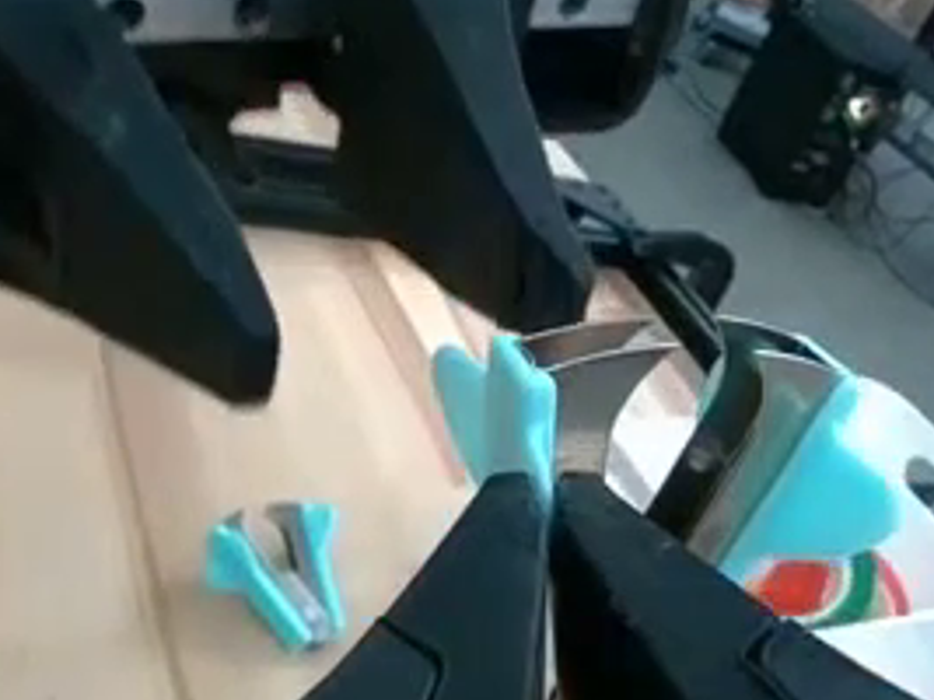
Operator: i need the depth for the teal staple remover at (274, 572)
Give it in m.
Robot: Around 0.41 m.
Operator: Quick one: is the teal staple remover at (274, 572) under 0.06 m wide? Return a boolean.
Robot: true
